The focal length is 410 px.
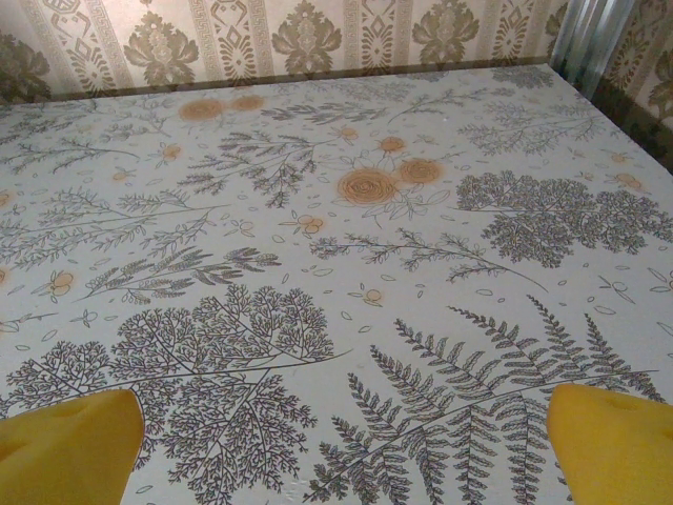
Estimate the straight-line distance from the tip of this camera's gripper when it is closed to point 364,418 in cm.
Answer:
8.9

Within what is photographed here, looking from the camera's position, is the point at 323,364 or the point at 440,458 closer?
the point at 440,458

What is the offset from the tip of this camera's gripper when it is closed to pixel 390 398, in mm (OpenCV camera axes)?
(21, 29, 87)

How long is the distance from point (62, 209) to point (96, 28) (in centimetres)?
20.5

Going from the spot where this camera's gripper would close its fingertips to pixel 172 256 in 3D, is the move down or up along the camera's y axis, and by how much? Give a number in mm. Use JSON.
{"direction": "up", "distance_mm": 33}

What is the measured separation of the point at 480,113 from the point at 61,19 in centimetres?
38.0

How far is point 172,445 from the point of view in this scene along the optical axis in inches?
6.63

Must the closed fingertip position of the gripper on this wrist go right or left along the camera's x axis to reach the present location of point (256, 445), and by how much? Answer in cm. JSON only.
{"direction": "left", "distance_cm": 3.6}

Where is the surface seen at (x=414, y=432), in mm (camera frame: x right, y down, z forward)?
(31, 75, 170)

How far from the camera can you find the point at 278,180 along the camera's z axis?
29.0cm

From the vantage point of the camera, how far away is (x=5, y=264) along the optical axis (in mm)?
240

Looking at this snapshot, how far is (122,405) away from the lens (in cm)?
8.7

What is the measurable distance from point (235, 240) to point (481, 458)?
0.174 metres

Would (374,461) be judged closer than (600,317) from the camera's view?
Yes

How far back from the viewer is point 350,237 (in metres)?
0.250

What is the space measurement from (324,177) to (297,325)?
0.405ft

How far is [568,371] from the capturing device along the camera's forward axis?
0.187 meters

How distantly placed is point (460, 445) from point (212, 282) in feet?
0.486

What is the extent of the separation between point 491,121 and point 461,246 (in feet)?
0.506

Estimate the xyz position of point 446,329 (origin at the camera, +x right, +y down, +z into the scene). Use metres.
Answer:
(0.053, 0.039, 0.204)

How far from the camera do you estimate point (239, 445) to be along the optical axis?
0.168m

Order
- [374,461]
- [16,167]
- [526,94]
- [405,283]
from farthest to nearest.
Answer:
[526,94] > [16,167] > [405,283] > [374,461]

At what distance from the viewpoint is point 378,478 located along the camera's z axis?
159 mm

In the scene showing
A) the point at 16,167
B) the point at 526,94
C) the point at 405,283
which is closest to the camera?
the point at 405,283

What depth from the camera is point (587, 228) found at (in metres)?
0.251

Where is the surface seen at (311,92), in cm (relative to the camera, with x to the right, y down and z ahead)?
(-2.6, -14.9, 38.1)

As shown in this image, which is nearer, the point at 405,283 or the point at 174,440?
the point at 174,440
